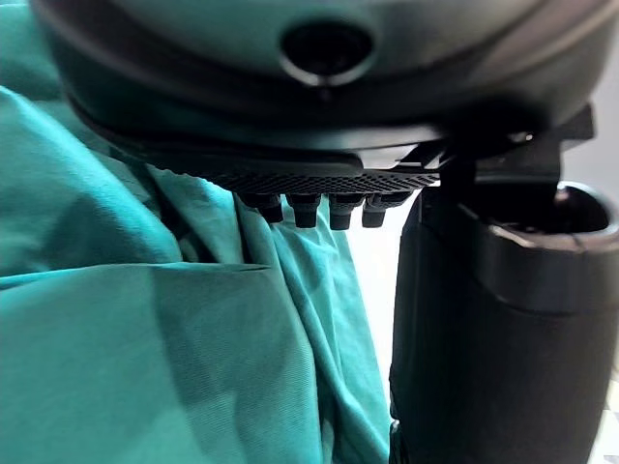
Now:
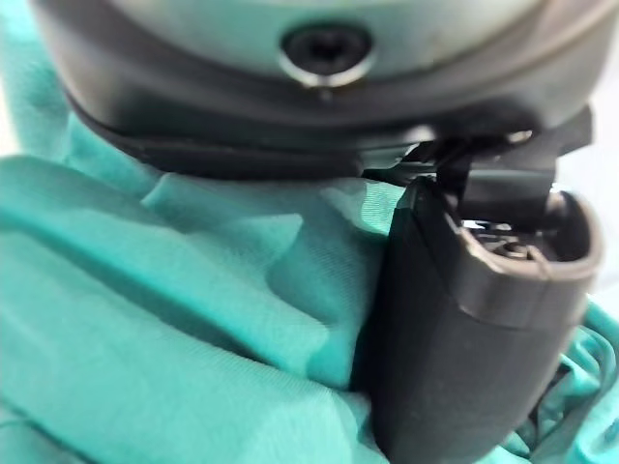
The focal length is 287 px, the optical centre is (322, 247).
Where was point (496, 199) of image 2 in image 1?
moved
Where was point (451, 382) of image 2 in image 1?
moved
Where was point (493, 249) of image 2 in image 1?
moved
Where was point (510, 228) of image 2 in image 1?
moved
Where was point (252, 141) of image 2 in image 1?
on the gripper
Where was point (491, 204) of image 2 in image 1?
moved
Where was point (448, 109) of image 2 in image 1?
on the gripper
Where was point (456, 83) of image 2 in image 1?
moved
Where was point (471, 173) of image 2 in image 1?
moved
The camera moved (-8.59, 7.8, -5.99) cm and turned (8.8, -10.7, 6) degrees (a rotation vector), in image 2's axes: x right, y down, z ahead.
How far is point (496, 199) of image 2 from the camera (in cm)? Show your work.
In image 1: it moved, so can't triangulate
Estimated depth ≈ 5.4 cm
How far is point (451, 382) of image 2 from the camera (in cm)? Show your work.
In image 1: it moved, so can't triangulate
Estimated depth ≈ 5.6 cm
